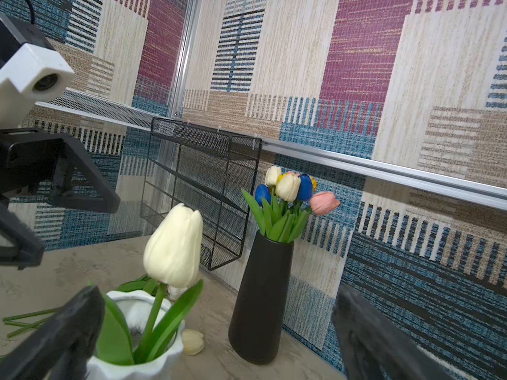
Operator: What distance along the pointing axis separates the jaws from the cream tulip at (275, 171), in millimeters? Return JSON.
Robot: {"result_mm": 375}
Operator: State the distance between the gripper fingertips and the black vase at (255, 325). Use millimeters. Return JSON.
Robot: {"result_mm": 439}
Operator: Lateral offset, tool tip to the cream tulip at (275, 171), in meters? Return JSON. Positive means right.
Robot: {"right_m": 0.119}
